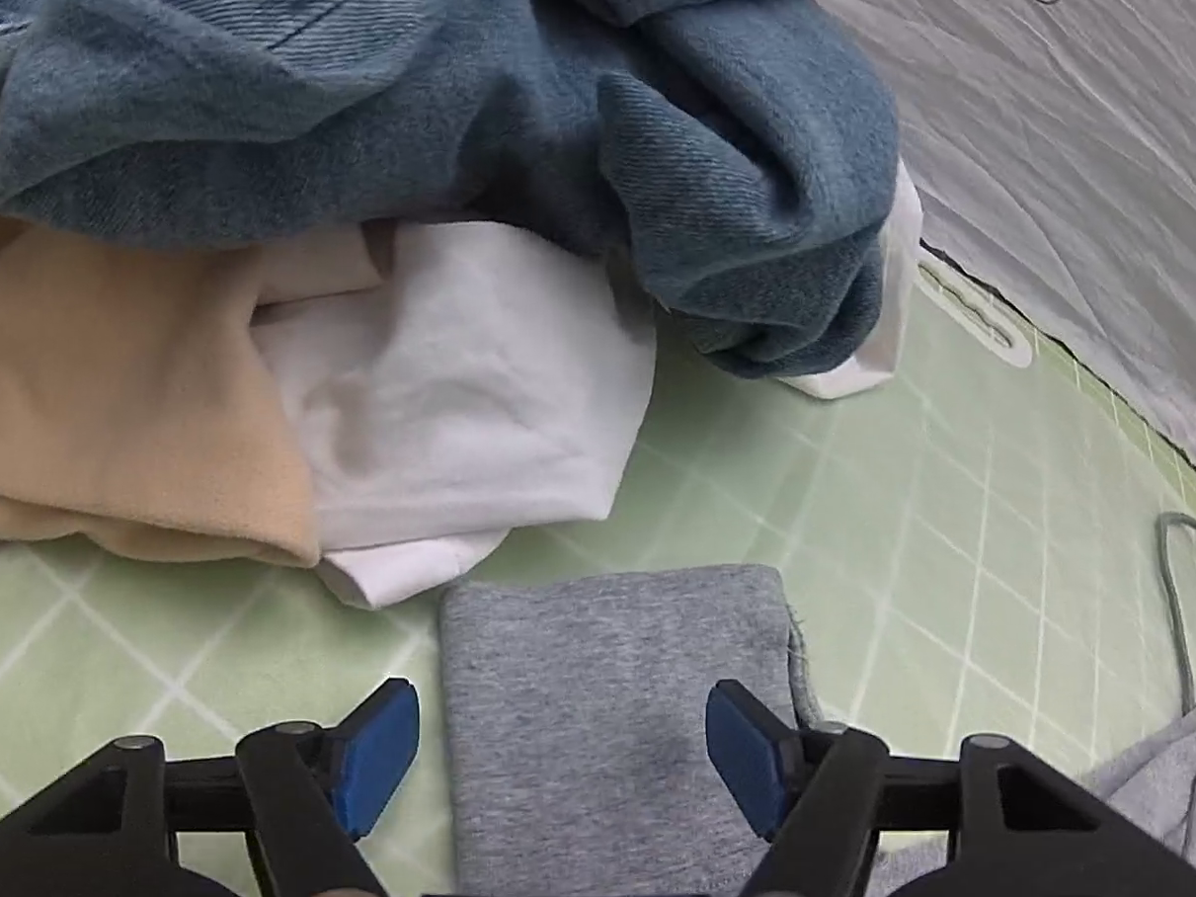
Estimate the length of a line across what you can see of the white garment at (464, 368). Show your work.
Real size ≈ 7.4 cm
Opposite edges: (423, 225), (511, 528)
Apparent size = sqrt((511 - 423)^2 + (528 - 225)^2) = 316 px
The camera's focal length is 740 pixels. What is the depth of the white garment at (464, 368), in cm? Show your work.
Distance = focal length * real size / apparent size = 740 * 7.4 / 316 = 17.3 cm
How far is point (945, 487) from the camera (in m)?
0.27
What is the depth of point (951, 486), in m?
0.27
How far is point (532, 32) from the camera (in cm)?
13.9
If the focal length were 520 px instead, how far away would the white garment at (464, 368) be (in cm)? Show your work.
Distance = focal length * real size / apparent size = 520 * 7.4 / 316 = 12.2 cm
